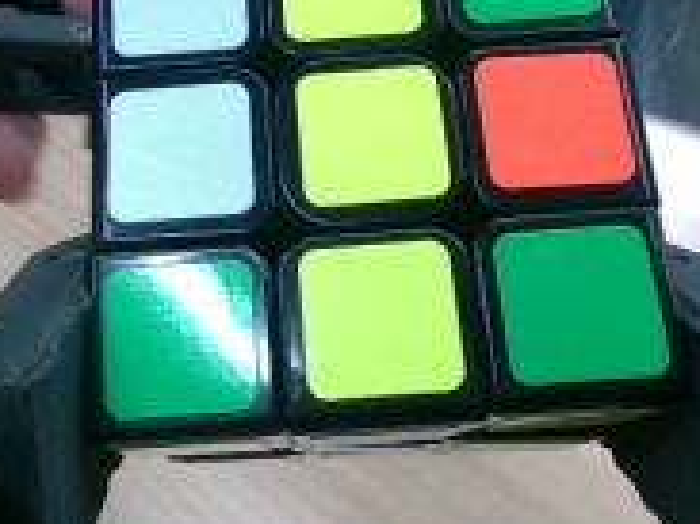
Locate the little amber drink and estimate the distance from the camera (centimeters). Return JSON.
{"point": null, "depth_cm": null}
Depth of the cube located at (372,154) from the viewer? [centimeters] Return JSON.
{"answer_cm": 8.7}
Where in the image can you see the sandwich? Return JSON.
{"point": null}
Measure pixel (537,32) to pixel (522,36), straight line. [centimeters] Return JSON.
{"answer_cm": 0.2}
